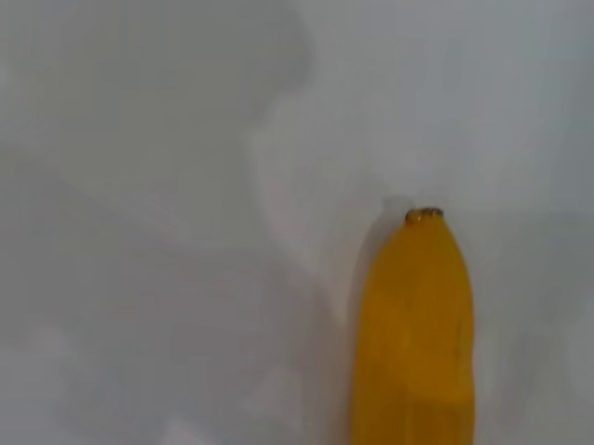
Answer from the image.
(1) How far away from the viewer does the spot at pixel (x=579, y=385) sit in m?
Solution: 0.251 metres
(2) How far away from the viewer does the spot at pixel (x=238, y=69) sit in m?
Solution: 0.199 metres
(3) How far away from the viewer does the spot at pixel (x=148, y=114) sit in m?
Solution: 0.187 metres
